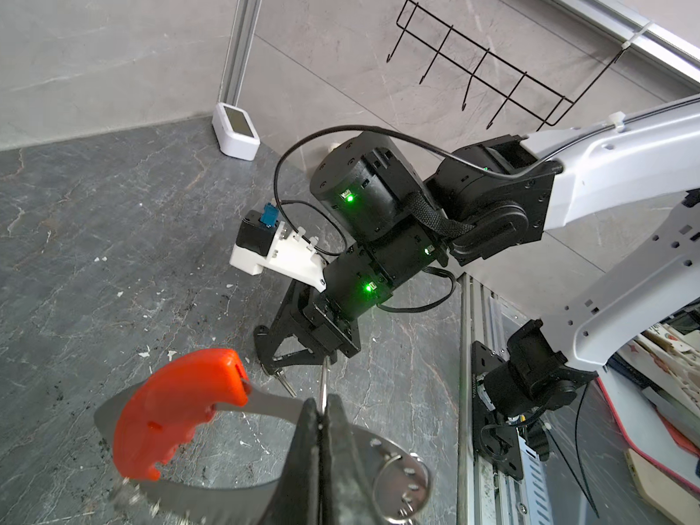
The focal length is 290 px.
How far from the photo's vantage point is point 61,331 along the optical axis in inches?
10.22

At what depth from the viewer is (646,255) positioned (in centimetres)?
34.4

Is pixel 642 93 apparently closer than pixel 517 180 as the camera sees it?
No

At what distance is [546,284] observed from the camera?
0.720m

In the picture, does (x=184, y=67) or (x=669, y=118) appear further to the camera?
(x=184, y=67)

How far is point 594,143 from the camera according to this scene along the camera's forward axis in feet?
0.796

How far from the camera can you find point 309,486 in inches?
2.47

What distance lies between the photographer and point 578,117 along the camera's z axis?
21.89 inches

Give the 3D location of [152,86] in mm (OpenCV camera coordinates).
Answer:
(-378, -314, 513)

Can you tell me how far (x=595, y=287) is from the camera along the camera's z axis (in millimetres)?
388

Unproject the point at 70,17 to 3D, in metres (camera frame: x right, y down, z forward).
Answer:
(-0.379, -0.309, 0.348)

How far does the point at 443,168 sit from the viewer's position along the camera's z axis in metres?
0.267

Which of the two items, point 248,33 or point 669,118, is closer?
point 669,118

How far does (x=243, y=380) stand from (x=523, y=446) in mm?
510

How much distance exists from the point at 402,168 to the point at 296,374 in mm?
258

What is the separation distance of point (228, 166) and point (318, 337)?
440mm

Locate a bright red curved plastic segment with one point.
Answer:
(177, 408)

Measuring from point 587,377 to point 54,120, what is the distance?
81.5 cm

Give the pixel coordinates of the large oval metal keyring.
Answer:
(266, 406)
